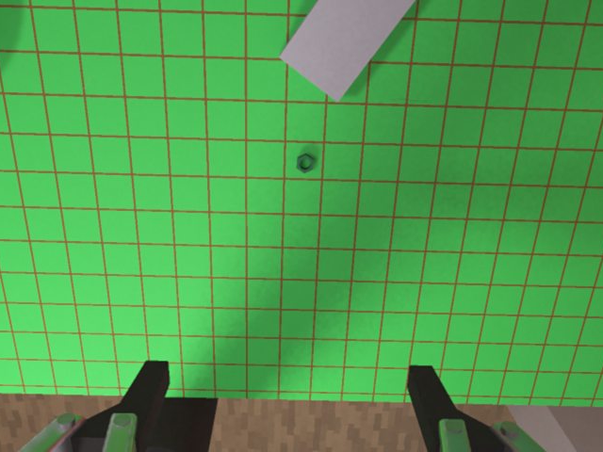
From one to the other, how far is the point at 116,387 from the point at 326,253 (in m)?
0.240

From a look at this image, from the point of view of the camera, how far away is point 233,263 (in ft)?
1.433

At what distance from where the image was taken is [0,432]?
1560 mm

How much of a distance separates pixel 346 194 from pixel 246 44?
5.40 inches

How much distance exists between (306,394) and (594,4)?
1.294 ft

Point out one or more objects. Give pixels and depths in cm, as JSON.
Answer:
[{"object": "block", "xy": [341, 40], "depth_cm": 34.2}, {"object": "nut", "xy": [304, 157], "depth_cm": 39.6}]

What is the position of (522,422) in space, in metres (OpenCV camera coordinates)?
(0.591, 0.526, 1.394)

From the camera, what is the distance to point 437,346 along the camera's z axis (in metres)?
0.473

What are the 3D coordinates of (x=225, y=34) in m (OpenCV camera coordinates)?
(-0.054, -0.137, 0.368)

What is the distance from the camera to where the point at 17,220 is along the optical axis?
1.372 ft

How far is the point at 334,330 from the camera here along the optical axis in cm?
46.4

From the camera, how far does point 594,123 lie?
0.398 meters

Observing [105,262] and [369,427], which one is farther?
[369,427]

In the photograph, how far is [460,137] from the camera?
400 mm

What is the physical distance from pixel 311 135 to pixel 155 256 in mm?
166

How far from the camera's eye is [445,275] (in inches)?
17.53

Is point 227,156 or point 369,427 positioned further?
point 369,427
